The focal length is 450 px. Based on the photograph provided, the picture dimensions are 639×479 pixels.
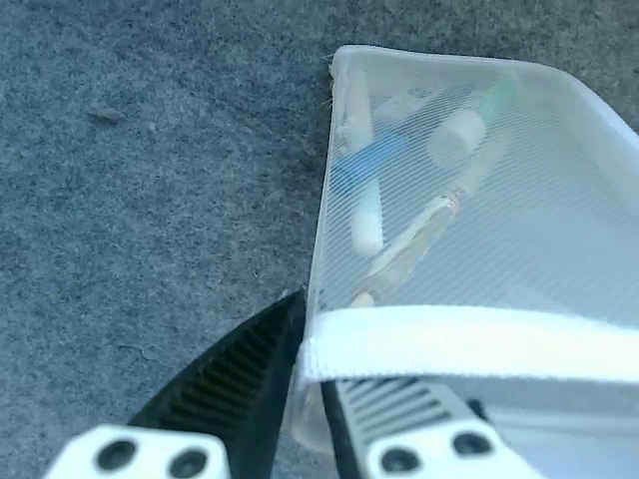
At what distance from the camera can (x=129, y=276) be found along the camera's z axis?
0.268 metres

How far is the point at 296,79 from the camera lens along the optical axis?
0.855ft

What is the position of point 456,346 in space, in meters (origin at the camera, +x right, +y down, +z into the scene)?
(0.029, 0.022, 0.094)

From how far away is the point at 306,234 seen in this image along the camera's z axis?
267 mm

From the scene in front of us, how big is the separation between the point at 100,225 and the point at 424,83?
20.3 centimetres

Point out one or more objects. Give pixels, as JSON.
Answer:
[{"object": "white band", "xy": [478, 339]}]

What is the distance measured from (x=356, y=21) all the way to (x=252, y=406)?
234 mm

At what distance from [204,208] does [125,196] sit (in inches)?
1.82

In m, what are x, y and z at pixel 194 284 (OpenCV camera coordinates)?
(-0.073, 0.027, 0.268)

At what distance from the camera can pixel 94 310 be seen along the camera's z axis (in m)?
0.269

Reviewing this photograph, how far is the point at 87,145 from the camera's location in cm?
26.2

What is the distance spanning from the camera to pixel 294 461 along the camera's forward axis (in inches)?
10.86

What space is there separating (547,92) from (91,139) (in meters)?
0.262

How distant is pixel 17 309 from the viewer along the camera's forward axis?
269 millimetres

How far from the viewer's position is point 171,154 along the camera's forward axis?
0.862 ft
